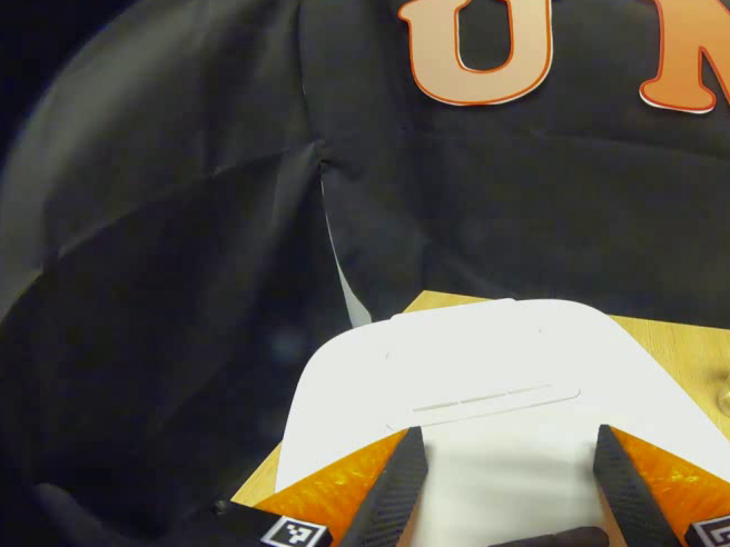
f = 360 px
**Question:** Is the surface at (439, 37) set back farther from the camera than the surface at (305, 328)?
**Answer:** No

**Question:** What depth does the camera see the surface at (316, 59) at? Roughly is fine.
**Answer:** 70 centimetres

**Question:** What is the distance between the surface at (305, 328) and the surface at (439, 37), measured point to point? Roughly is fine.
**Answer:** 77 centimetres

